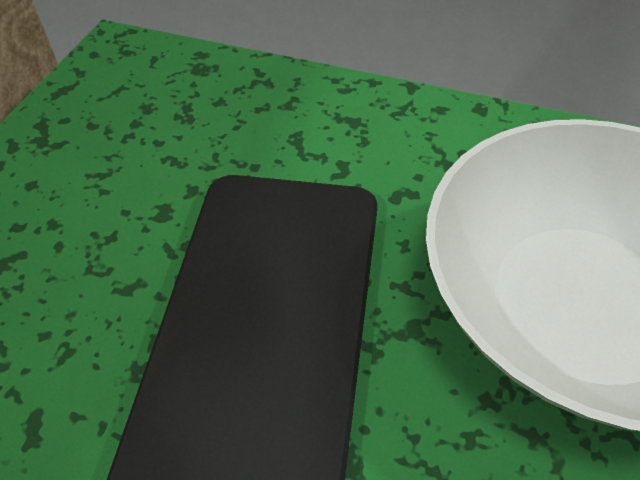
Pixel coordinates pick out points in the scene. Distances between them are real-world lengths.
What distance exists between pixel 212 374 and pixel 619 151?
18.2cm

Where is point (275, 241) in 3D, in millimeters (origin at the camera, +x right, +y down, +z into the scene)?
(-18, 1, 254)

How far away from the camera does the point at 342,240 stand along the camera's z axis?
0.834 feet

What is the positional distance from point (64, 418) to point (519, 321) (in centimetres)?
16.7

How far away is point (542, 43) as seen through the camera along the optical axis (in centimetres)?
171.8

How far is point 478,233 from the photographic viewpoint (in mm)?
248

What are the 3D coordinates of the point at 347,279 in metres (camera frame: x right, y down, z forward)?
(0.011, 0.015, 0.242)

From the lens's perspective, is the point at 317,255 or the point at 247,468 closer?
the point at 247,468

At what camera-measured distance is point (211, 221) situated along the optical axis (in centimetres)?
26.1

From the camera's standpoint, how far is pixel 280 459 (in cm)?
20.0

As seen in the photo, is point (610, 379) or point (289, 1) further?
point (289, 1)

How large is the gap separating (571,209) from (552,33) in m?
1.676

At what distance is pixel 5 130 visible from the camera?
0.311m

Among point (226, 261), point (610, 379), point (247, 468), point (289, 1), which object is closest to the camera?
point (247, 468)

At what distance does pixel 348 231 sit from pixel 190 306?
70mm

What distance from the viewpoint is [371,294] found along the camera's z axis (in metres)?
0.248

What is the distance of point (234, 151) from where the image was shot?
29.9 cm

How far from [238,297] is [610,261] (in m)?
0.148

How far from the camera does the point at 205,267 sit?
24.7 cm

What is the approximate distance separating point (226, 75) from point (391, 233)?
0.444ft

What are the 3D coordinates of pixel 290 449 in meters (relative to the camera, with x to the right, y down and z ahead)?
(-0.009, 0.067, 0.202)

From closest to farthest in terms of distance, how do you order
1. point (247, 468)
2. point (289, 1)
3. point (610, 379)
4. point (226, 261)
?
point (247, 468), point (610, 379), point (226, 261), point (289, 1)
